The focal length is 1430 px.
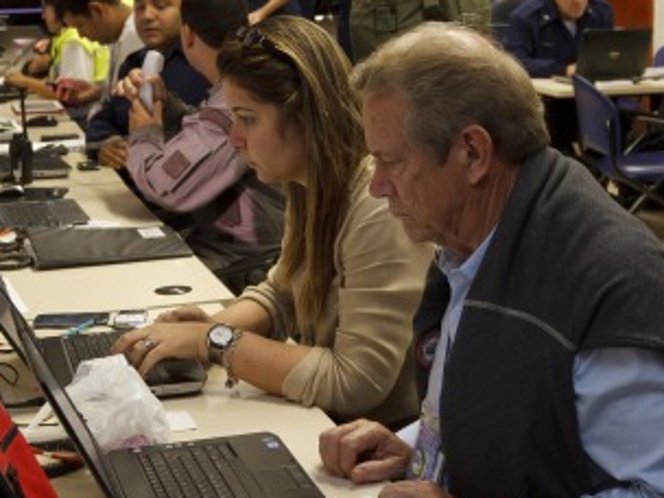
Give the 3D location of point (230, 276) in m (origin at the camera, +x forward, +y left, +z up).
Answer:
(3.67, 0.26, -0.07)

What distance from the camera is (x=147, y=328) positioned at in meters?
2.52

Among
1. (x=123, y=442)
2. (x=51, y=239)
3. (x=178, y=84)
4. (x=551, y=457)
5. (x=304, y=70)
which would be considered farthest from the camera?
(x=178, y=84)

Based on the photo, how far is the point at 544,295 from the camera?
1.72m

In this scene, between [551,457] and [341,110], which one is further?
[341,110]

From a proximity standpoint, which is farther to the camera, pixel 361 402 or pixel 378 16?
pixel 378 16

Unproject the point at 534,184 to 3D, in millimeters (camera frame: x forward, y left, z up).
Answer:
(1787, -254, 81)

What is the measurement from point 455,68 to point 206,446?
69 cm

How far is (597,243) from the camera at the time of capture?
1.72 metres

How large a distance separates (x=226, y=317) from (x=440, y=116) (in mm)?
999

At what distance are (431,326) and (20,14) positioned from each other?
681cm

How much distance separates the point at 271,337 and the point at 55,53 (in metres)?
4.13

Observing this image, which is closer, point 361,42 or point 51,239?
point 51,239

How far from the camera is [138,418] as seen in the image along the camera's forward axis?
7.09 feet

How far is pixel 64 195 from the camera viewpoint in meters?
4.27

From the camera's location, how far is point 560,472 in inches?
69.0

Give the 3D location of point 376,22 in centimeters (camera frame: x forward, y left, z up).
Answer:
(519, -16, 82)

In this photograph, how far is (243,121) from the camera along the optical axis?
8.62ft

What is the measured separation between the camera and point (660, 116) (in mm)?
6776

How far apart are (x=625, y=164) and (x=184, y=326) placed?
4.24 metres

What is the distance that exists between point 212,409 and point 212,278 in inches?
34.2

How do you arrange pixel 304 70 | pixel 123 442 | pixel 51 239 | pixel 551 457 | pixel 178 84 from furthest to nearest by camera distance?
pixel 178 84, pixel 51 239, pixel 304 70, pixel 123 442, pixel 551 457

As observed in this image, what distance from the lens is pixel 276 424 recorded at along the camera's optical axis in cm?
228
